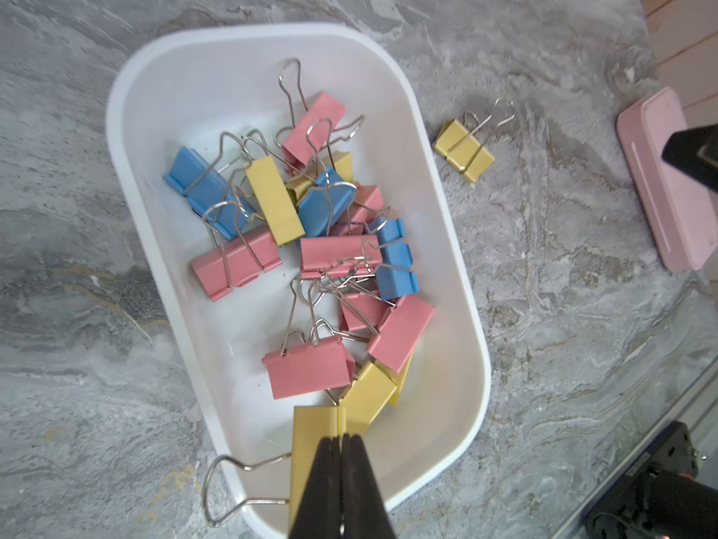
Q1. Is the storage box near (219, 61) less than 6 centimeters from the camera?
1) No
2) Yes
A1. 1) No

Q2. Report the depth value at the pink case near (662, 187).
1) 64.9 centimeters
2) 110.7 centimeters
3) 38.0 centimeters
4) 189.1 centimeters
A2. 3) 38.0 centimeters

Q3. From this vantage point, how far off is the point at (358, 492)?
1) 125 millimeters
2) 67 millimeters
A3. 2) 67 millimeters

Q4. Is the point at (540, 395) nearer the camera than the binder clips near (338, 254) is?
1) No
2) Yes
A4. 1) No

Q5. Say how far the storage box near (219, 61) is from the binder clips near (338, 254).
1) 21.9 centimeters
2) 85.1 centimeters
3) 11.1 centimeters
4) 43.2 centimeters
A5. 3) 11.1 centimeters

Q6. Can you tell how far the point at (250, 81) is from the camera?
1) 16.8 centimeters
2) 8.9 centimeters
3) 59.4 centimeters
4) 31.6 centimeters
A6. 1) 16.8 centimeters

